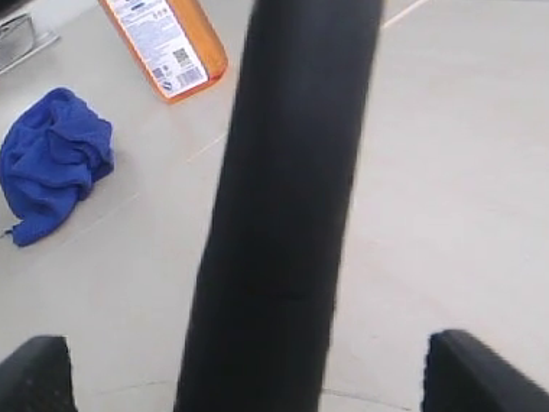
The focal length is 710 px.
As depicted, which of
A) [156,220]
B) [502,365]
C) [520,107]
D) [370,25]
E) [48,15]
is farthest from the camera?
[48,15]

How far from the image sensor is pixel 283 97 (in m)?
0.081

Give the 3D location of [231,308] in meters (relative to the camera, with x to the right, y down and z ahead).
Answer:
(-0.005, 0.012, 0.086)

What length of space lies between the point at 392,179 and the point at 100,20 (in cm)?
133.3

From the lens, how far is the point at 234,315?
0.284ft

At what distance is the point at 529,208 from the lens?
0.400 metres

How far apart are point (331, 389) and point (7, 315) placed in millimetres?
344

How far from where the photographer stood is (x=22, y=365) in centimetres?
10.2

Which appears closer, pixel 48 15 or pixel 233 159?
pixel 233 159

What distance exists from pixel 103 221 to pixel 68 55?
92.1cm

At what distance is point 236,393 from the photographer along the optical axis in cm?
8.8

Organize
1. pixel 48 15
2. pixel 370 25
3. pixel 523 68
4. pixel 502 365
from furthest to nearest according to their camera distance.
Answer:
1. pixel 48 15
2. pixel 523 68
3. pixel 502 365
4. pixel 370 25

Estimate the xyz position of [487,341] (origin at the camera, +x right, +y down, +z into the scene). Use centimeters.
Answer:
(9.8, 6.2, 33.6)

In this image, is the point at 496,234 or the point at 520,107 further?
the point at 520,107

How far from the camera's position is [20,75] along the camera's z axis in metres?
1.565

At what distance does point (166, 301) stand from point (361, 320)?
0.527 feet

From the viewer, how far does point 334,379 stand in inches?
14.16

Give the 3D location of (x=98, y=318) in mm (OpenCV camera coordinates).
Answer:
(-128, 82, 517)

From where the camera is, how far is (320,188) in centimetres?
8.4

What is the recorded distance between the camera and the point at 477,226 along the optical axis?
1.336ft

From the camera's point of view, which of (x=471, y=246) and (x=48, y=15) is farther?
(x=48, y=15)

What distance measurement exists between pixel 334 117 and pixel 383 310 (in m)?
0.314
